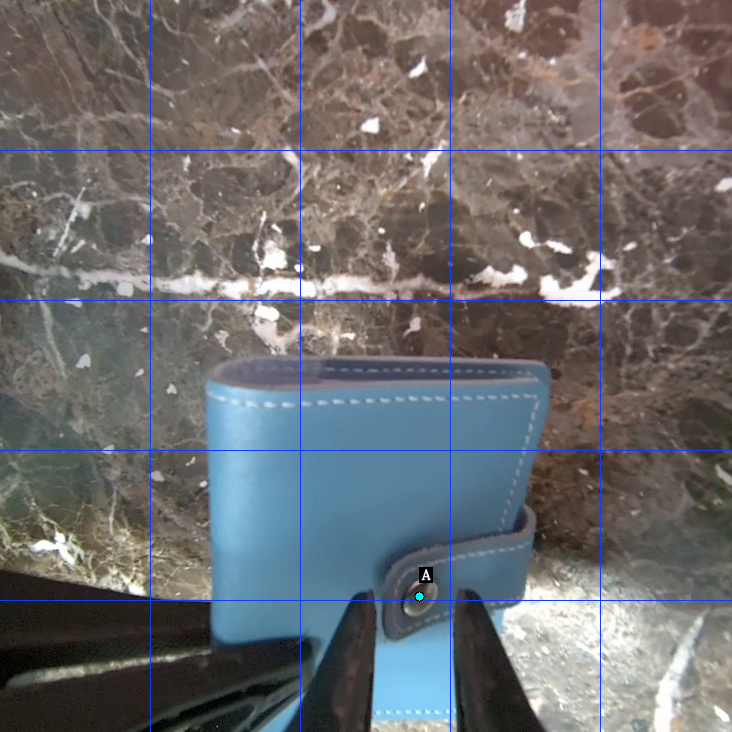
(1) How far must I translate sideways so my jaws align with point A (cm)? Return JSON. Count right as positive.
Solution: {"right_cm": 0.3}
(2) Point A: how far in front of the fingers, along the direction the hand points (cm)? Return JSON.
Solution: {"result_cm": 0.6}
